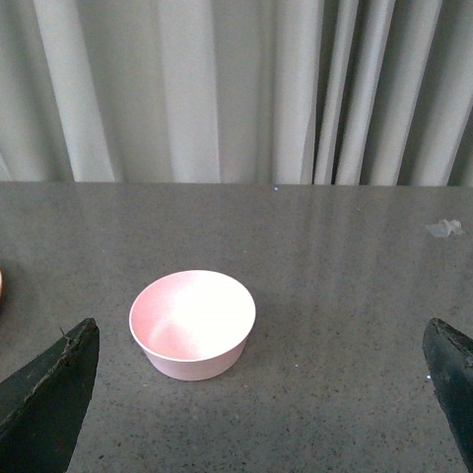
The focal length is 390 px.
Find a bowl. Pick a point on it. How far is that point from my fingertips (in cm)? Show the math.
Where the fingertips would meet: pixel (259, 329), depth ≈ 10.0 cm
Bowl: pixel (192, 323), depth ≈ 41.9 cm
Forward = object depth − fingertip depth = 41.9 − 10.0 = 31.9 cm
Right of the fingertips ≈ -4.7 cm
Down from the fingertips ≈ 6.6 cm
Total distance = √(forward² + right² + down²) = √(31.9² + (-4.7)² + 6.6²) = 32.9 cm
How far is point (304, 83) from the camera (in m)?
0.592
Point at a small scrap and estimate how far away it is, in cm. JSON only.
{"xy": [443, 228], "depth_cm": 58.0}
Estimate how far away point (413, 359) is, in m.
0.380
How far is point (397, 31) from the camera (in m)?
0.554
